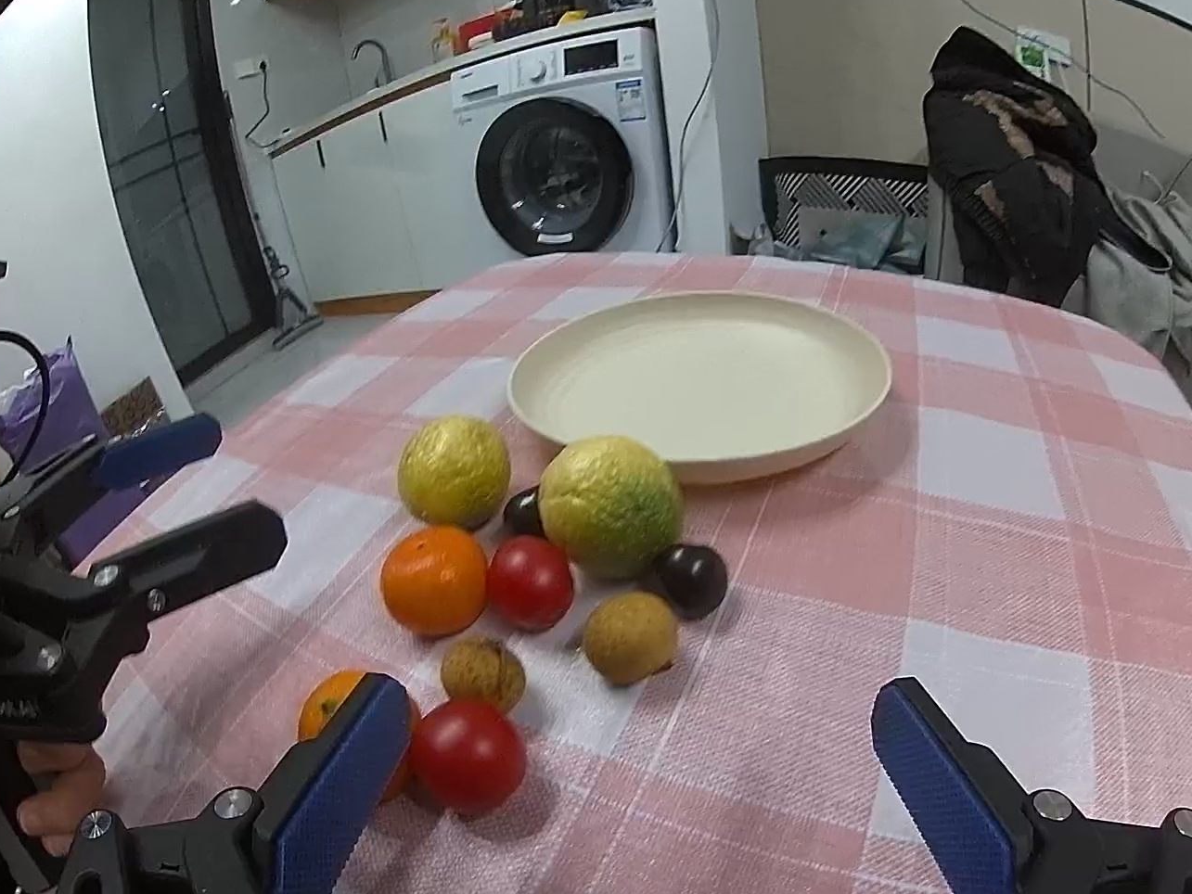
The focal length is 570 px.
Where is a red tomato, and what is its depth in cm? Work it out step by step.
Position in the image: (528, 582)
Edges: (530, 536), (530, 631)
Span in the image = 631 − 536 = 95 px
Real span ≈ 3.1 cm
Depth = focal length × real span ÷ span in the image = 570 × 3.1 ÷ 95 = 18.6 cm
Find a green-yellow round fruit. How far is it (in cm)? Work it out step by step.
Position in the image: (610, 503)
Edges: (559, 453), (659, 553)
Span in the image = √((659 − 559)² + (553 − 453)²) = 141 px
Real span ≈ 4.6 cm
Depth = focal length × real span ÷ span in the image = 570 × 4.6 ÷ 141 = 18.6 cm
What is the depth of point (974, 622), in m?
0.170
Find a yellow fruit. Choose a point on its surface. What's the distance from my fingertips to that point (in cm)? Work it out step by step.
Where the fingertips would meet: pixel (645, 686), depth ≈ 12.9 cm
Yellow fruit: pixel (631, 641), depth ≈ 15.8 cm
Forward = object depth − fingertip depth = 15.8 − 12.9 = 2.9 cm
Right of the fingertips ≈ -0.4 cm
Down from the fingertips ≈ -0.5 cm
Total distance = √(forward² + right² + down²) = √(2.9² + (-0.4)² + (-0.5)²) = 3.0 cm
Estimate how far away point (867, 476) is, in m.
0.236
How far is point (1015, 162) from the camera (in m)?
0.662
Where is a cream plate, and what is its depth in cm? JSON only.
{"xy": [739, 386], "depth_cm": 29.9}
